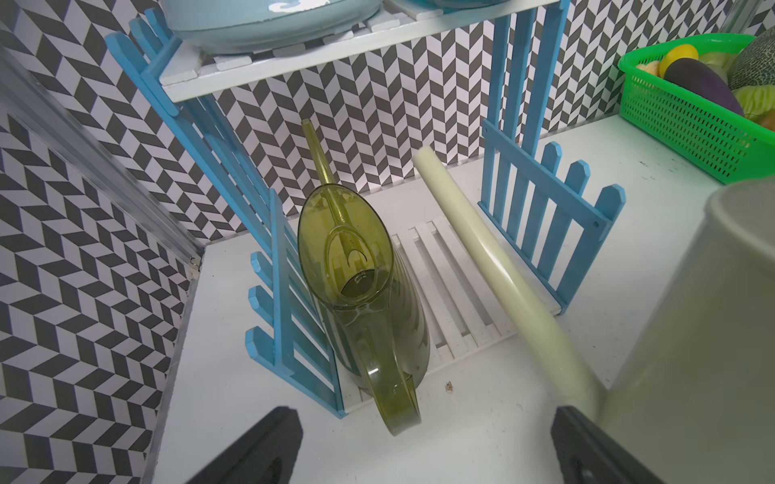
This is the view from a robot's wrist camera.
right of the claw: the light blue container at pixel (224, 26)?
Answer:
No.
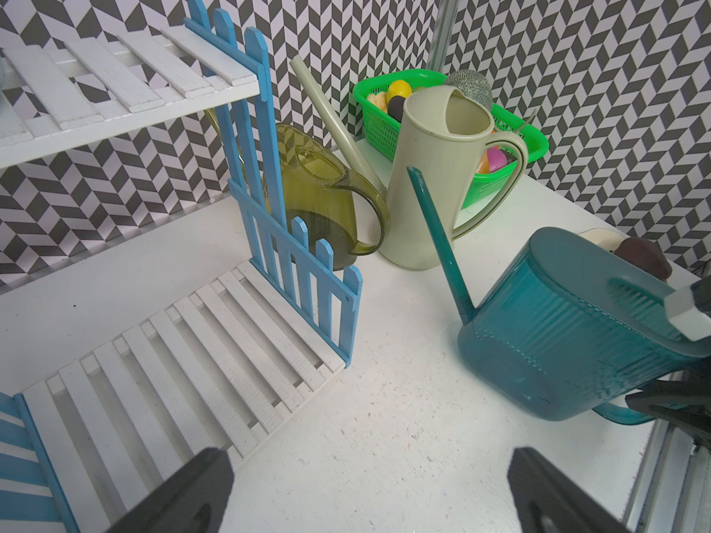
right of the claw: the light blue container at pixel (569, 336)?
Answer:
Yes.
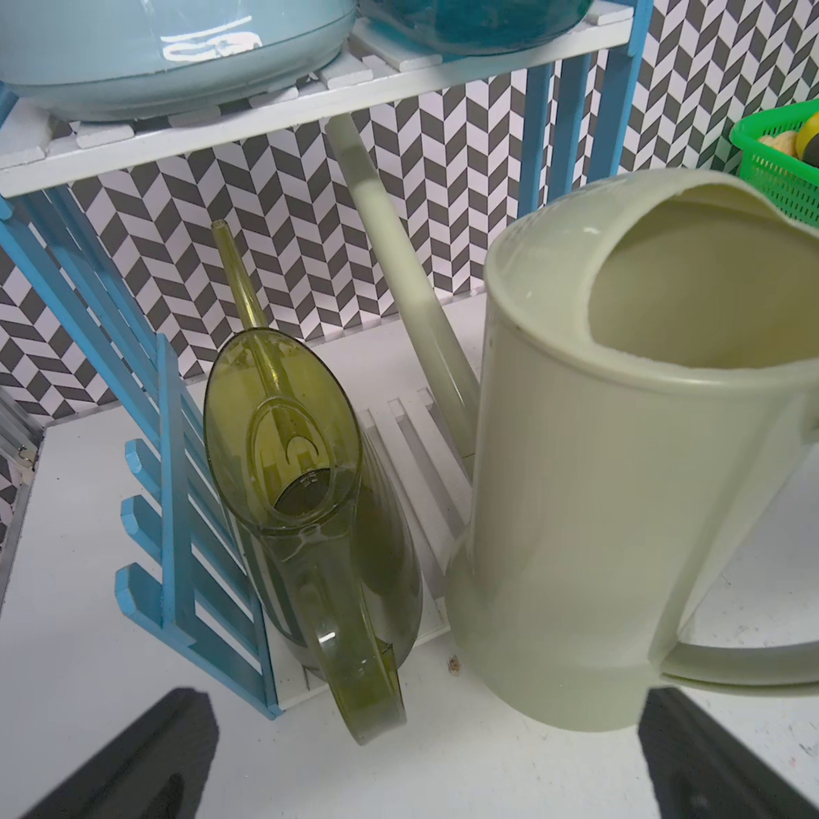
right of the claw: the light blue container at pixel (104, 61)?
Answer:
No.
